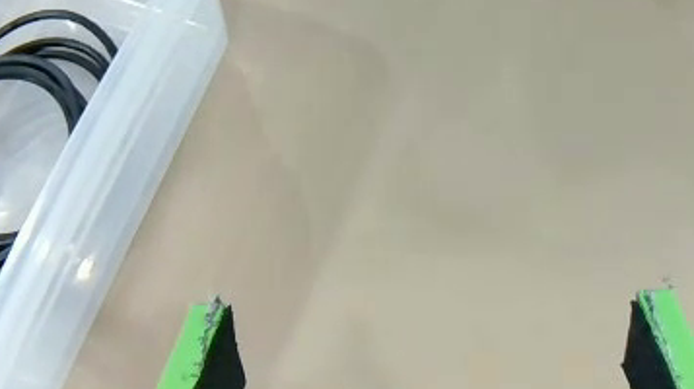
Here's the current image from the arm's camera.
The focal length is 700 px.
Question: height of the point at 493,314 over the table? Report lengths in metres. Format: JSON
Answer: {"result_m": 0.000}

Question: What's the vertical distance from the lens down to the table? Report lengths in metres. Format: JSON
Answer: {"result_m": 0.372}

